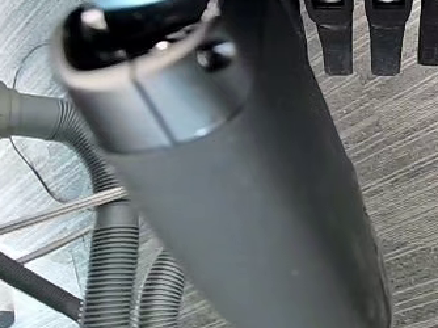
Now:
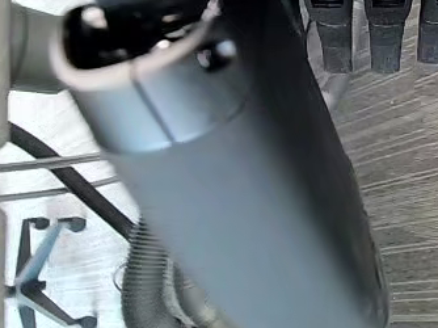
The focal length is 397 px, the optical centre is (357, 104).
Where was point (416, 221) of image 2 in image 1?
[392, 226]
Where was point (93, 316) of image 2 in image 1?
out of view
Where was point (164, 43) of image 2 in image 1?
on the gripper
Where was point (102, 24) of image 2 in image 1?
on the gripper
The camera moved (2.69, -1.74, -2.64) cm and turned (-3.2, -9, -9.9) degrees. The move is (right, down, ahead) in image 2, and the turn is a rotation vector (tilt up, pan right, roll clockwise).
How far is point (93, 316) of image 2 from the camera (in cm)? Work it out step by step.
Same point in image 1: out of view, so can't triangulate
Depth by eye ≈ 136.6 cm
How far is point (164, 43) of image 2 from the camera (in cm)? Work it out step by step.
Same point in image 1: it moves with the camera, so can't triangulate
Depth by eye ≈ 4.3 cm
